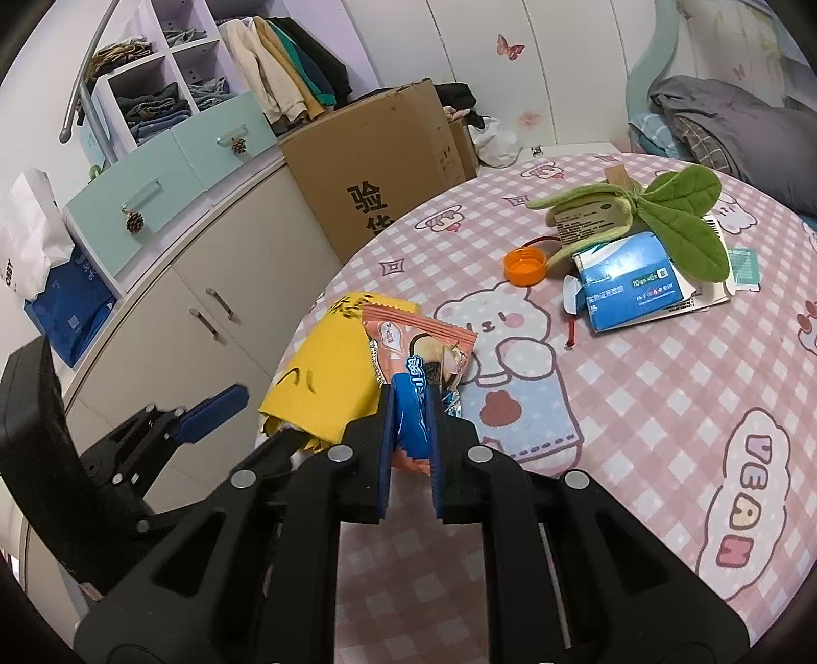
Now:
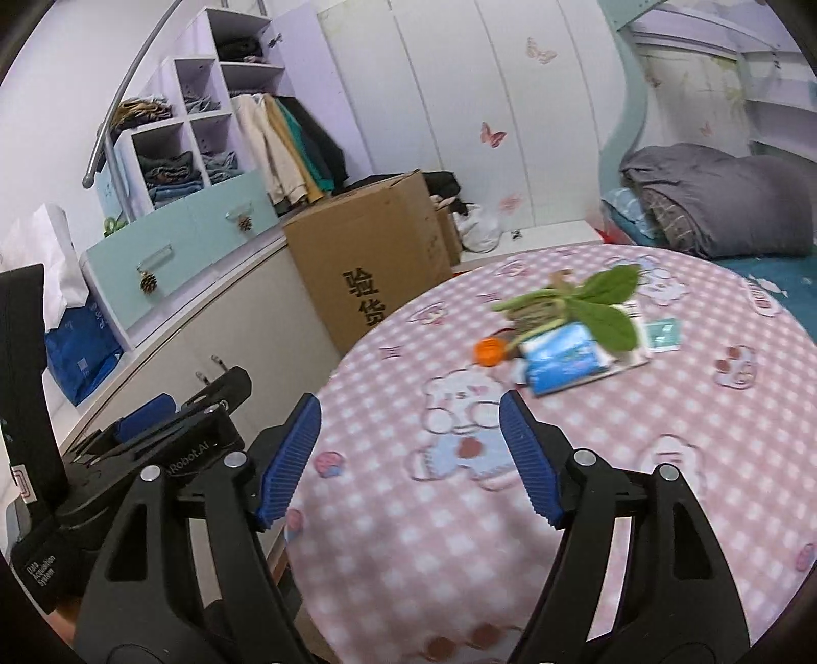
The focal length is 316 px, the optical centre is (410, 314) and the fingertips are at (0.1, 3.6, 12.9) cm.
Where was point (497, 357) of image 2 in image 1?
[536, 273]
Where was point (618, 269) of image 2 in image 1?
[693, 172]
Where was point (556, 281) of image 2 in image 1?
[615, 176]
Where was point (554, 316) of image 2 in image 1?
[614, 223]
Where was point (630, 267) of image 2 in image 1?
[707, 172]
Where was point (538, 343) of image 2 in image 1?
[597, 257]
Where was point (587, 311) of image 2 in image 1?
[662, 218]
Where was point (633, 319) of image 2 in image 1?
[718, 239]
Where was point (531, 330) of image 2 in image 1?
[583, 239]
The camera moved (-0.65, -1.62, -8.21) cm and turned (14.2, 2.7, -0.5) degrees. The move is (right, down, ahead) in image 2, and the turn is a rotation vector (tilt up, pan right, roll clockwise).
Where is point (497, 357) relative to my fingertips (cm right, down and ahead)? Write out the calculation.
In image 1: (536, 273)
Lens distortion: too large to triangulate
Estimated depth ≈ 28.0 cm
Right of the camera ≈ 8.0 cm
Down from the camera ≈ 3.9 cm
From the fingertips = (right, down, depth) − fingertips = (8.0, 3.9, 28.0) − (0.1, 3.6, 12.9) = (7.9, 0.3, 15.1) cm
Is that point where the fingertips would close? no
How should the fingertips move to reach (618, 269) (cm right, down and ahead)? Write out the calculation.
In image 1: (693, 172)
Lens distortion: too large to triangulate
Estimated depth ≈ 22.5 cm
Right of the camera ≈ 17.7 cm
Down from the camera ≈ -3.8 cm
From the fingertips = (right, down, depth) − fingertips = (17.7, -3.8, 22.5) − (0.1, 3.6, 12.9) = (17.6, -7.4, 9.6) cm
Is that point where the fingertips would close? no
